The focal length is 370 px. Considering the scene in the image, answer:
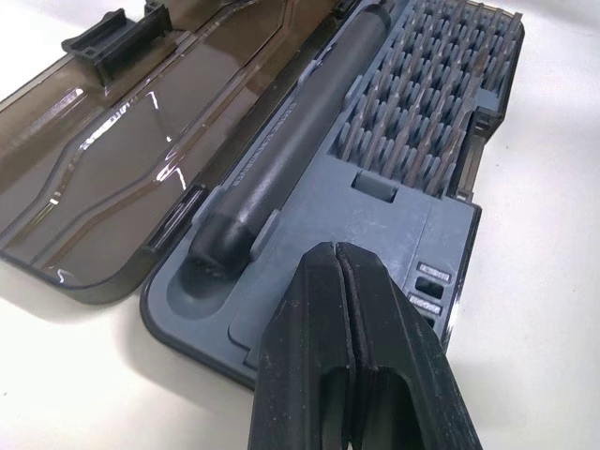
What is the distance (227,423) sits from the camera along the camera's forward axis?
0.311 ft

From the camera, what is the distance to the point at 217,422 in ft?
0.311

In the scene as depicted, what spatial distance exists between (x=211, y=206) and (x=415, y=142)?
75mm

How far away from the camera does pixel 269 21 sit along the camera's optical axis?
18.2 cm

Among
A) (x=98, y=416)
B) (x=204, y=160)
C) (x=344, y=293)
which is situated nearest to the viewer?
(x=344, y=293)

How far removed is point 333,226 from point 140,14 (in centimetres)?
15.9

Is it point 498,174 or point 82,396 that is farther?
point 498,174

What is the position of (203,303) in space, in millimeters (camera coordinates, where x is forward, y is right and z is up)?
(94, -24, -20)

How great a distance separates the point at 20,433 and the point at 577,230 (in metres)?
0.186

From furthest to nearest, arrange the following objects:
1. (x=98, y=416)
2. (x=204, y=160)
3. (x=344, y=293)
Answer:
(x=204, y=160) → (x=98, y=416) → (x=344, y=293)

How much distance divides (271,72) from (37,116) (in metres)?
0.093

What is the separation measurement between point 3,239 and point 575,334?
0.177m

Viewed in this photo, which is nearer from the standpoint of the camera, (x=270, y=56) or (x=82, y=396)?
(x=82, y=396)

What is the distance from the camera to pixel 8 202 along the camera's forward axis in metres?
0.114

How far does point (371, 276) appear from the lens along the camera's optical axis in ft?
0.243

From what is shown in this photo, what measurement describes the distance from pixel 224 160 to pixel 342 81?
51 millimetres

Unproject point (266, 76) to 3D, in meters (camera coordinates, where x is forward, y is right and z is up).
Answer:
(0.160, -0.014, 0.065)

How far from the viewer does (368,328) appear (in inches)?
2.38

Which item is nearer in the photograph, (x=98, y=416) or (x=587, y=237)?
(x=98, y=416)

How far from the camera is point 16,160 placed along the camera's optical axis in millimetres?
123

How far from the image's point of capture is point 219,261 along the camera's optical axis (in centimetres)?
9.2

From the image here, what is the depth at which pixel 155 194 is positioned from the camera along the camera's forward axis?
122 mm

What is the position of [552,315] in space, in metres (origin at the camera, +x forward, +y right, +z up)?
(0.117, 0.081, -0.029)
